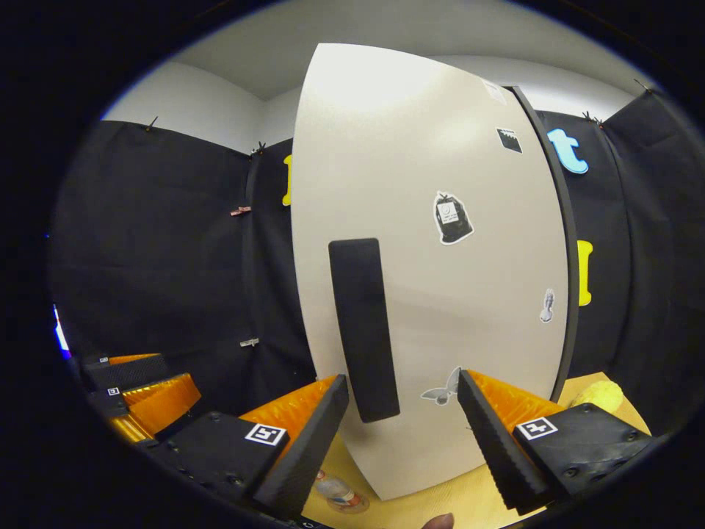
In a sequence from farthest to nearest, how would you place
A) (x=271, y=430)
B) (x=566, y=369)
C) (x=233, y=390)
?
(x=233, y=390) → (x=566, y=369) → (x=271, y=430)

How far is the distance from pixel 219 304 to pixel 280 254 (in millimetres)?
391

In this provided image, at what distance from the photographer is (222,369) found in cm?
92.7

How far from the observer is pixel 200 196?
96.9cm

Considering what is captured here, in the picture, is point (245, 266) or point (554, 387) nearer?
point (554, 387)

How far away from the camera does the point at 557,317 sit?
243 mm

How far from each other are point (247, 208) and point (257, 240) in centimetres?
18.7

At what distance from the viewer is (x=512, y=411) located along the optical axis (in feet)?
0.225

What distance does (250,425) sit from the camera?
0.237 feet

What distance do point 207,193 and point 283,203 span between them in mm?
428

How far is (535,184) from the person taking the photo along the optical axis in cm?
23.4

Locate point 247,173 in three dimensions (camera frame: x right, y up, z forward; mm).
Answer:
(-543, 506, 1009)

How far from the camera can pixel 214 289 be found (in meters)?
0.943

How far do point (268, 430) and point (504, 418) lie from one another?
0.335ft

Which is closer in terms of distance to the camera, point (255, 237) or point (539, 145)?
point (539, 145)

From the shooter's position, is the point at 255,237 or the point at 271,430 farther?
the point at 255,237

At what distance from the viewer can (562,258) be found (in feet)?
0.803

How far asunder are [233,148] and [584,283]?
187.1cm

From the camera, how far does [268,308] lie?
38.81 inches

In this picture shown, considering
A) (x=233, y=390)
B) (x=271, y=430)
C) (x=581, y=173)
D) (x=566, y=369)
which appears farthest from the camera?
(x=233, y=390)

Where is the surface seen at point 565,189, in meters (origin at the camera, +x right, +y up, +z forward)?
(0.331, 0.145, 0.242)

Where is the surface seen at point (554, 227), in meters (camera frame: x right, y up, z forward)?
(0.283, 0.064, 0.241)

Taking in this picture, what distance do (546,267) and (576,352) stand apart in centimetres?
99.0
